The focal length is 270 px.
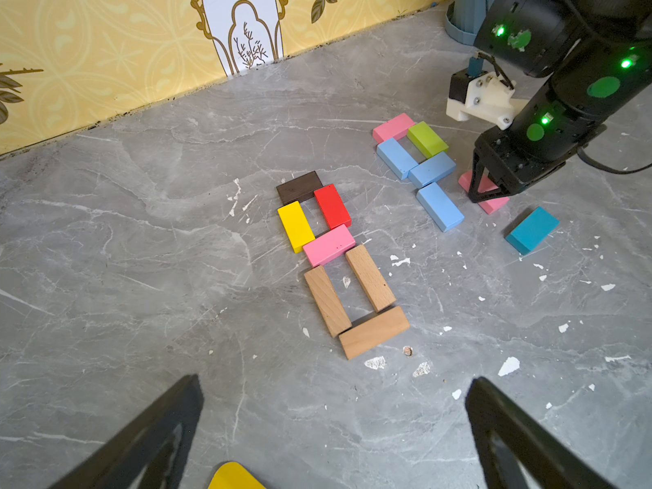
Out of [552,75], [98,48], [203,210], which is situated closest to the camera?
[552,75]

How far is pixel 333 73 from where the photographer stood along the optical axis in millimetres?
490

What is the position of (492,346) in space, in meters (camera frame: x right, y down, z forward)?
(0.177, 0.101, 0.292)

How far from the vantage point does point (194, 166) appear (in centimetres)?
41.7

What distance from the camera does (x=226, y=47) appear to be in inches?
19.26

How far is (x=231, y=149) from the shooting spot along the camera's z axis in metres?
0.427

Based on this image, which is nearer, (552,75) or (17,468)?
(552,75)

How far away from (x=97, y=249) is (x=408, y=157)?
438 mm

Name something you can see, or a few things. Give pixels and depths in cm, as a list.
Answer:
- pink block (391, 126): 41.0 cm

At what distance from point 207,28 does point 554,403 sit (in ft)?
2.211

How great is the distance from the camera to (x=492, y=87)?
0.911 feet

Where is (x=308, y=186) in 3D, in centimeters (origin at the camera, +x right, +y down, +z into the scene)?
(-2.3, -7.5, 37.3)

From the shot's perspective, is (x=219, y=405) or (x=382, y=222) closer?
(x=219, y=405)

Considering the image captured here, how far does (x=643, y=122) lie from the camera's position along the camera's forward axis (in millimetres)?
403

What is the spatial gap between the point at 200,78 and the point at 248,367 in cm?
49.1

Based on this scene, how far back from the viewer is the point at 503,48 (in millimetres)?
202

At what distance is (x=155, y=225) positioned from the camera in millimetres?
378

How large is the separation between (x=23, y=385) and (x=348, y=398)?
1.152 feet
